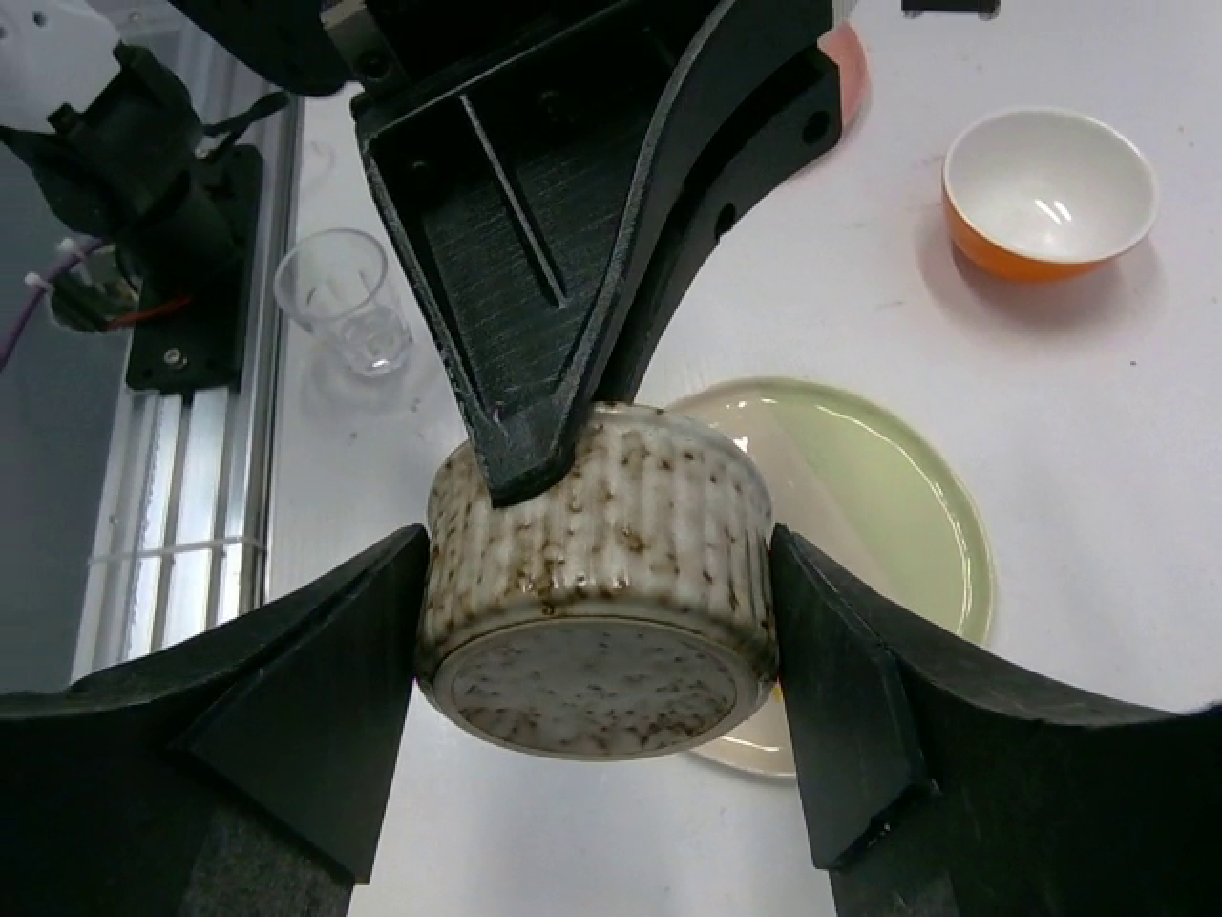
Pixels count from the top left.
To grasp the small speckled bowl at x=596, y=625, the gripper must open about 0.058 m.
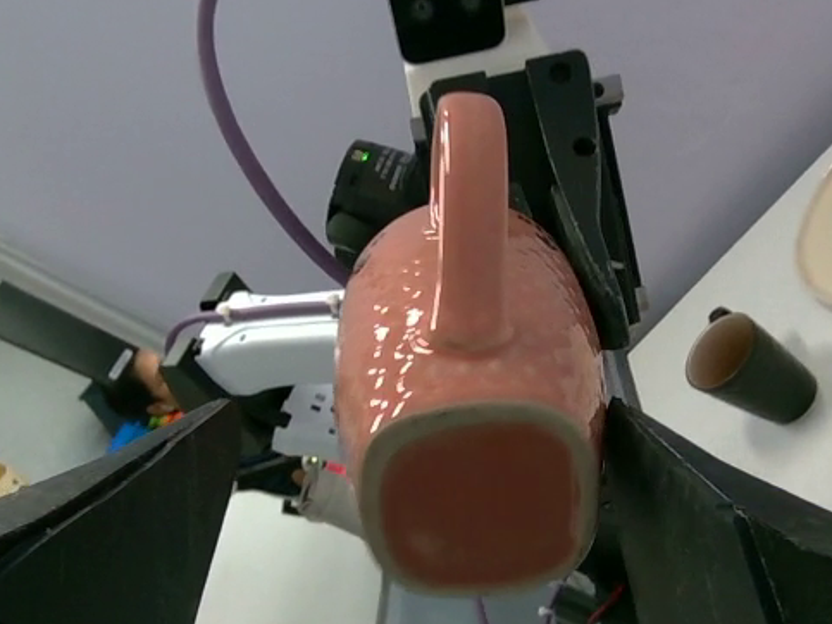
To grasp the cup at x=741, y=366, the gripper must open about 0.057 m.
